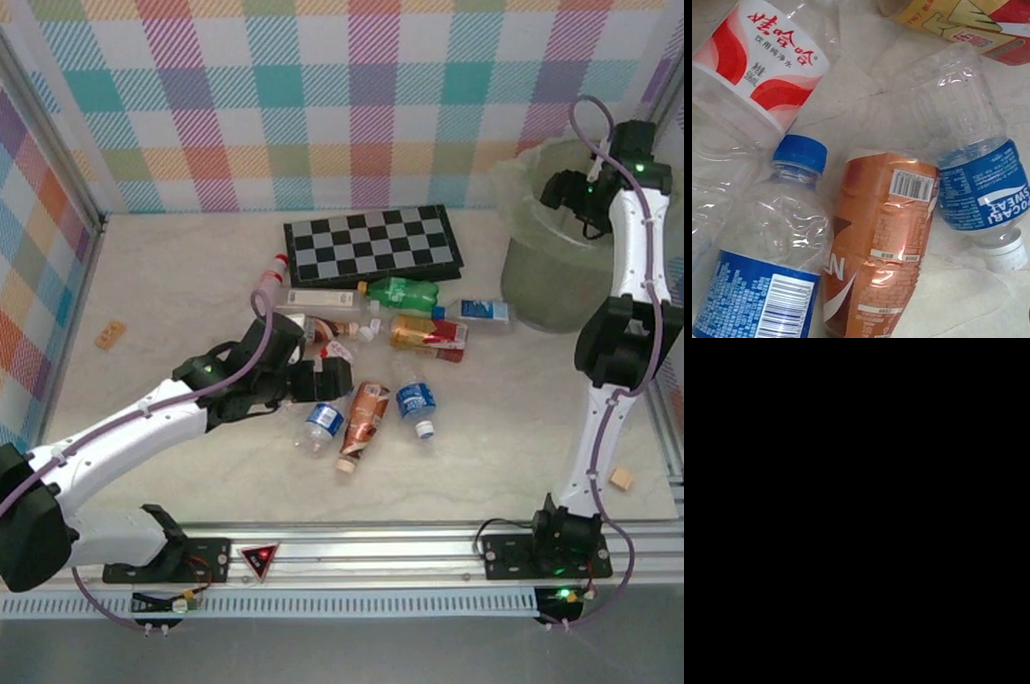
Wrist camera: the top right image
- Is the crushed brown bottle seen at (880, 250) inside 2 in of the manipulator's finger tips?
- Nope.
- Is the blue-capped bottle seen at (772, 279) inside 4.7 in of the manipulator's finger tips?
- Yep.
